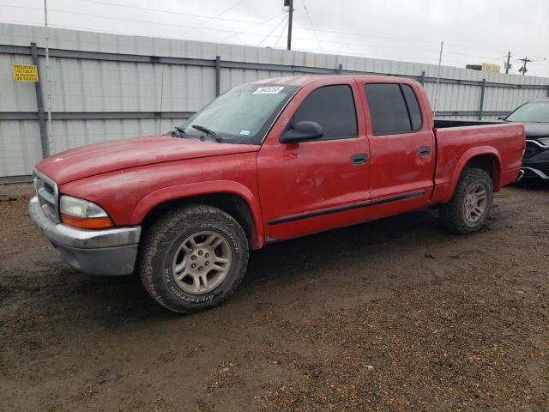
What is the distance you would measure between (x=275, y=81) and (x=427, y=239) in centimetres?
258

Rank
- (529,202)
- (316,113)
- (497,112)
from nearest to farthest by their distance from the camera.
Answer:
1. (316,113)
2. (529,202)
3. (497,112)

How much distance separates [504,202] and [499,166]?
6.70 feet

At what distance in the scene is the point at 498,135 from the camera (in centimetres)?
527

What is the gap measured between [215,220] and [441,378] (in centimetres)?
185

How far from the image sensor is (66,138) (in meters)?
8.34

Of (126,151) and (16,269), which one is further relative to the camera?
(16,269)

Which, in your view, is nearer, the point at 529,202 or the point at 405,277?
the point at 405,277

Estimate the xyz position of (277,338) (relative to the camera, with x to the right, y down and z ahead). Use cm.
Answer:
(2, 91, 300)

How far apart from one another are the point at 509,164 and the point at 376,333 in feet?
11.9

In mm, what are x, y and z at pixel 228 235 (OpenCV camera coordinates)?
(-353, 228, 3365)

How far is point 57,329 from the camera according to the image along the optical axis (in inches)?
124

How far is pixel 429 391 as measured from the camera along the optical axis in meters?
2.45

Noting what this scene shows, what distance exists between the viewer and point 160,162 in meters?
3.12

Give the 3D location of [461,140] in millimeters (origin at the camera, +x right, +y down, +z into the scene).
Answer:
(2093, -733, 4879)

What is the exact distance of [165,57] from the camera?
8961mm

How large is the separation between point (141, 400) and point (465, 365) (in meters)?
1.92

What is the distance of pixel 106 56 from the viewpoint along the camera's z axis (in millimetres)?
8352

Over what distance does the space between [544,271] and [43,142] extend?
8.04 m

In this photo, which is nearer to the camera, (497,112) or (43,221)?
(43,221)

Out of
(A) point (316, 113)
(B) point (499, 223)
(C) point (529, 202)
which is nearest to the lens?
(A) point (316, 113)

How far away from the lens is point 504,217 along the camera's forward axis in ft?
20.2

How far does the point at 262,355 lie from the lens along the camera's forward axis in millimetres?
2803
